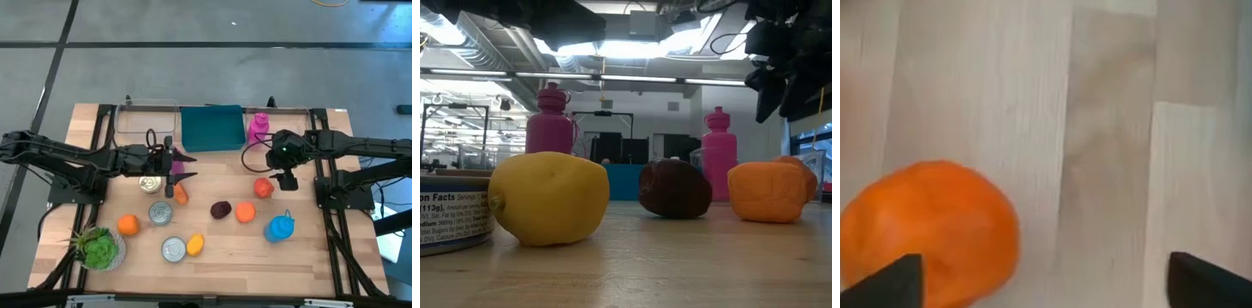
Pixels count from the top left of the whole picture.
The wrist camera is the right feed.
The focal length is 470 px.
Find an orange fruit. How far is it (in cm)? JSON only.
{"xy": [931, 241], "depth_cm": 17.3}
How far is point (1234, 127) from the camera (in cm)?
25.7
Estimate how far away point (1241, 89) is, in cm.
26.0
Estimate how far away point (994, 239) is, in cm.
18.2
